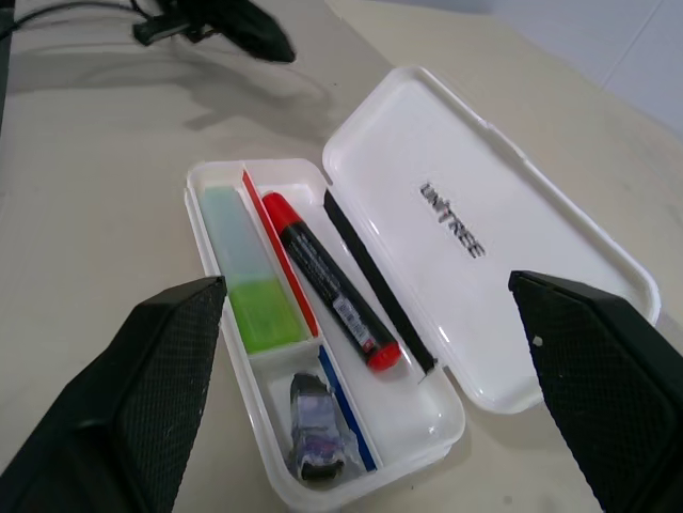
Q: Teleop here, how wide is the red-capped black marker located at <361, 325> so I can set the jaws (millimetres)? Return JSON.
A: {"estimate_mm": 18}
